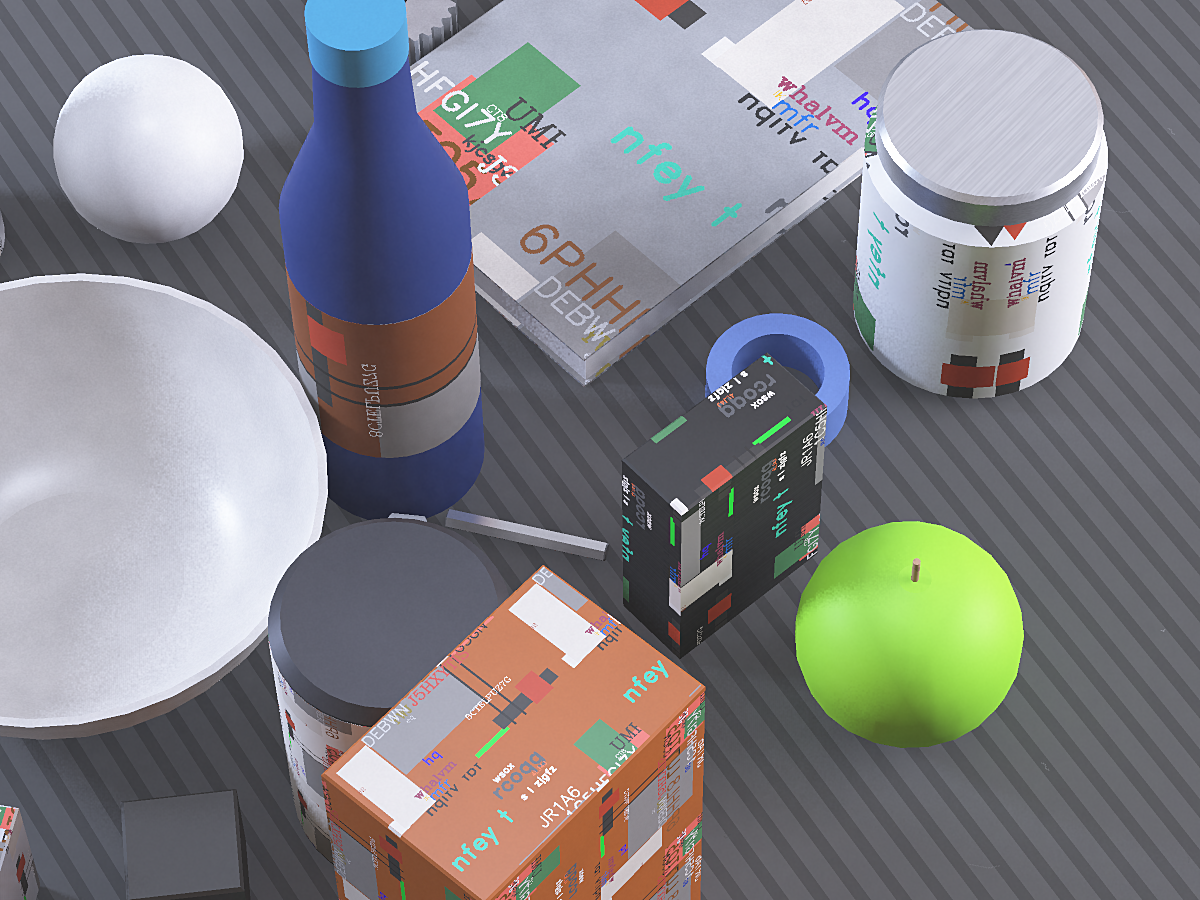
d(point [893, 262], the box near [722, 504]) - 0.12m
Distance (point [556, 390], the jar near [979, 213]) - 0.18m
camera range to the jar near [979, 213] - 1.25m
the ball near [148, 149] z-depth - 1.33m
